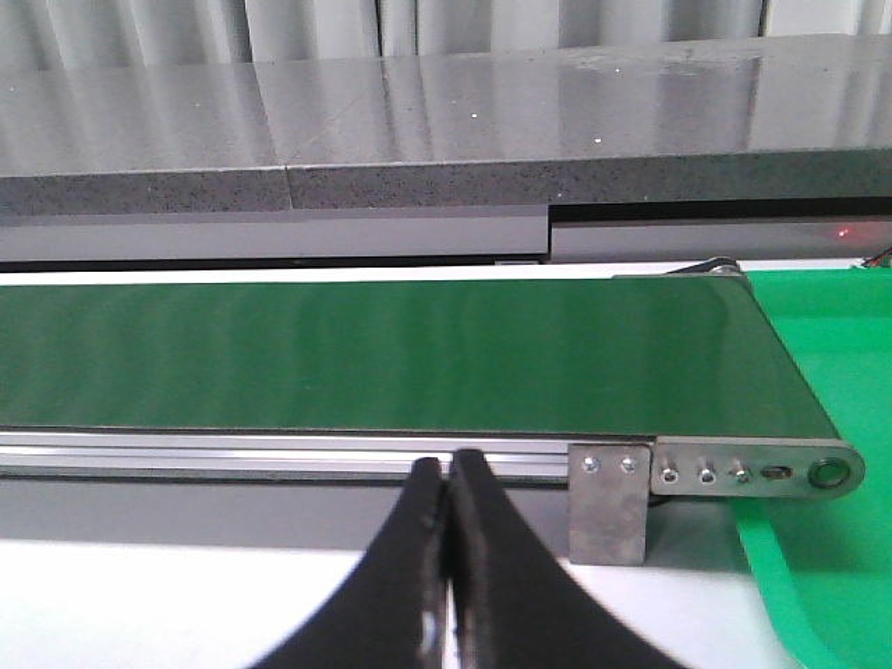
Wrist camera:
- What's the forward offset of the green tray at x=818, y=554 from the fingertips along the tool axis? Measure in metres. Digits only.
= 0.157
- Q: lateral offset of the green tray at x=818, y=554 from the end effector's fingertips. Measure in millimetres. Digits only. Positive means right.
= +165
